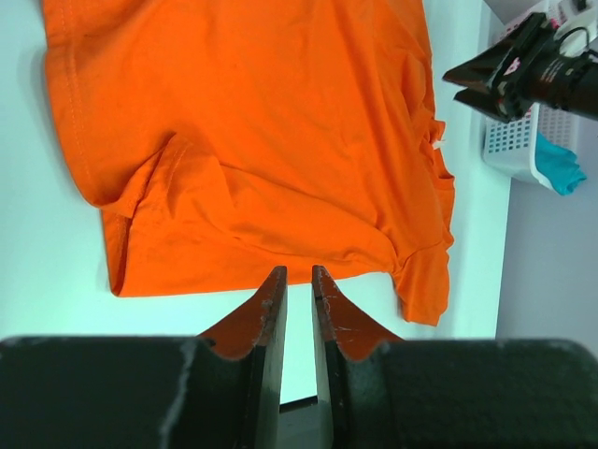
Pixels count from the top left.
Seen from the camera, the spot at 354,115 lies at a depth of 478 mm.
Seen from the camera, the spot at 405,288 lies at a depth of 557 mm.
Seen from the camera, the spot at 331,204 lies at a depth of 451 mm.
